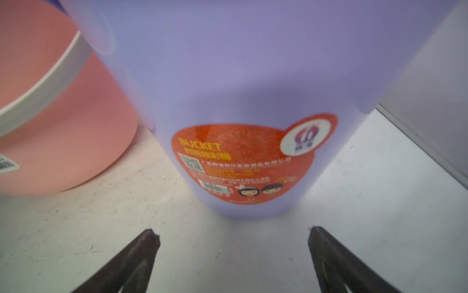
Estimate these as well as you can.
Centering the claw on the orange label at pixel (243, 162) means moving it 0.5 cm to the right and 4.6 cm up.
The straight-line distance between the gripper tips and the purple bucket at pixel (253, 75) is 8.4 cm.
